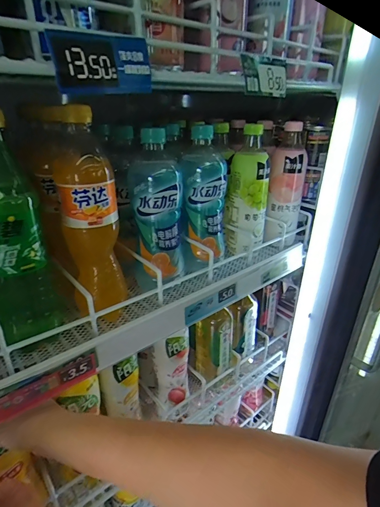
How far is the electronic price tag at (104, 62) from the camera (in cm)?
23.8
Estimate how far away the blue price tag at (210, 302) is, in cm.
44.0
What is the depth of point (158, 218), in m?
0.386
